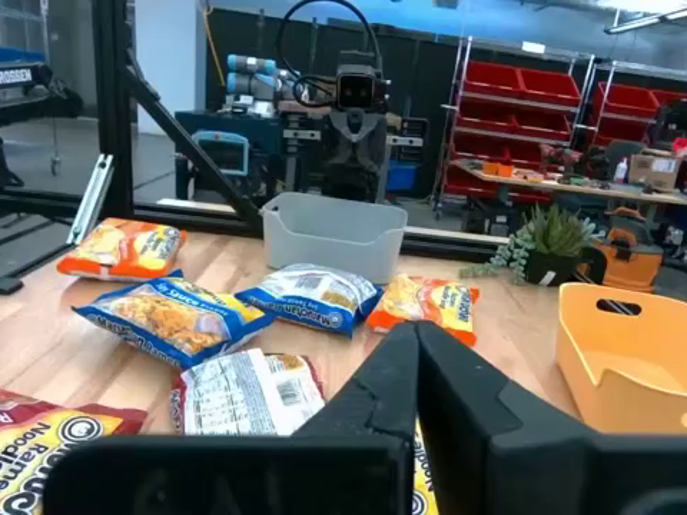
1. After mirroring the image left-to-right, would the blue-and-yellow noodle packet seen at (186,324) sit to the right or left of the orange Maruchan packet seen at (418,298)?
right
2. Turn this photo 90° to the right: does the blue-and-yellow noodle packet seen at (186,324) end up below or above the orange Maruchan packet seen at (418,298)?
above
